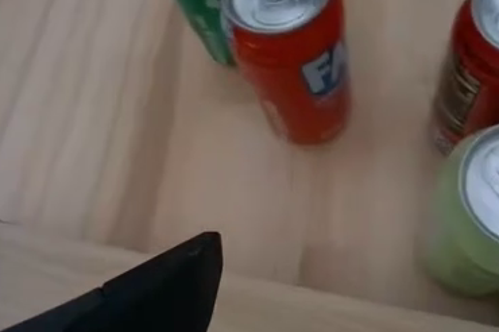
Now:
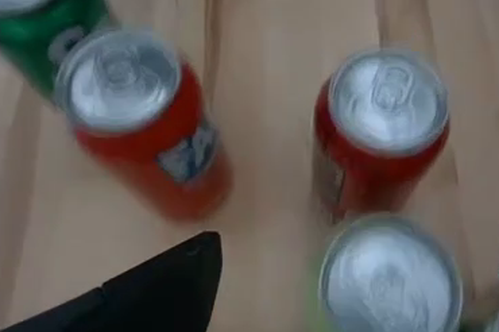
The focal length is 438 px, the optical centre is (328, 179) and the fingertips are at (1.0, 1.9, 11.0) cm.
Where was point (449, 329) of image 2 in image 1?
out of view
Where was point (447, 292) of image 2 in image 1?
out of view
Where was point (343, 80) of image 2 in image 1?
out of view
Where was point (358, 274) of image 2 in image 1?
[496, 174]
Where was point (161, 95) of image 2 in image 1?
[311, 7]
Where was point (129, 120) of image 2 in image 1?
[283, 27]
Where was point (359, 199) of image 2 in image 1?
[489, 115]
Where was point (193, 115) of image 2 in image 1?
[336, 30]
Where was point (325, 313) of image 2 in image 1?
[464, 205]
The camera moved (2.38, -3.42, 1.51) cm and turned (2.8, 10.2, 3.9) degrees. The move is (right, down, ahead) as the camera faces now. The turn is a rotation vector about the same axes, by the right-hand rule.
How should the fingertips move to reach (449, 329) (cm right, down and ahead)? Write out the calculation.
Match in image 1: out of view, so can't triangulate
Estimated depth ≈ 16.2 cm
Right of the camera = (x - centre x) · depth / focal length = (449 - 328) · 16.2 / 438 = 4.5 cm
Down from the camera = (y - centre y) · depth / focal length = (329 - 179) · 16.2 / 438 = 5.5 cm
Offset = (right, down, depth) - fingertips = (4.5, 5.5, 16.2) - (1.0, 1.9, 11.0) = (3.5, 3.6, 5.2) cm
Between the fingers? no
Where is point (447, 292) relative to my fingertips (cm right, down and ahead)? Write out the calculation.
Match in image 1: out of view, so can't triangulate
Estimated depth ≈ 16.7 cm
Right of the camera = (x - centre x) · depth / focal length = (447 - 328) · 16.7 / 438 = 4.5 cm
Down from the camera = (y - centre y) · depth / focal length = (292 - 179) · 16.7 / 438 = 4.3 cm
Offset = (right, down, depth) - fingertips = (4.5, 4.3, 16.7) - (1.0, 1.9, 11.0) = (3.5, 2.4, 5.7) cm
Between the fingers? no
